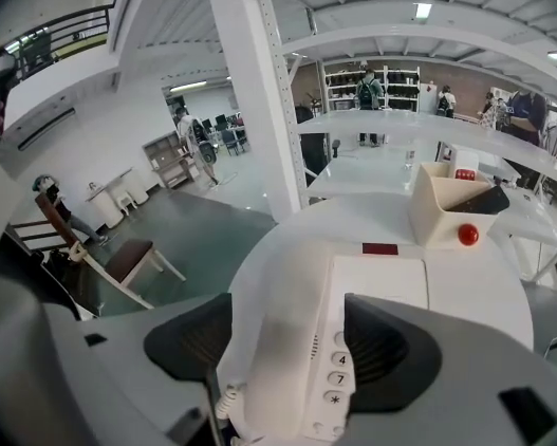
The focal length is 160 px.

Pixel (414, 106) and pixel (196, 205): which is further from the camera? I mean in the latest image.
pixel (414, 106)
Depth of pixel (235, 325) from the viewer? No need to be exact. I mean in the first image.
about 0.2 metres
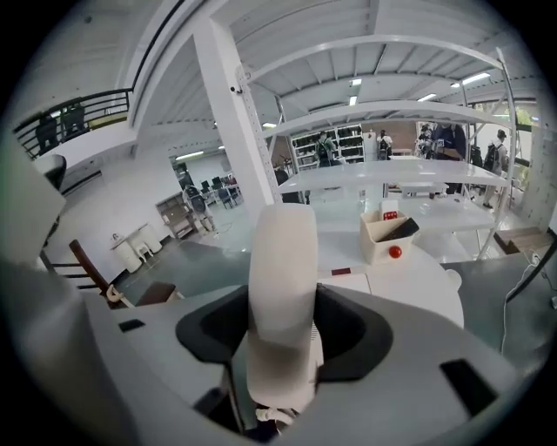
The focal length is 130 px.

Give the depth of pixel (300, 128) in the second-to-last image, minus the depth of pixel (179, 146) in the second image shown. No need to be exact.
-2.7 metres
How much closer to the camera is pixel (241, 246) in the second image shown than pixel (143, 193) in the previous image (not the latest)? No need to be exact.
0.5 metres
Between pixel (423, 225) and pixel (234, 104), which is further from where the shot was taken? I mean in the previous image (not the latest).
pixel (234, 104)
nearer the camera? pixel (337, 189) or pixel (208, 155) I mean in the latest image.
pixel (337, 189)
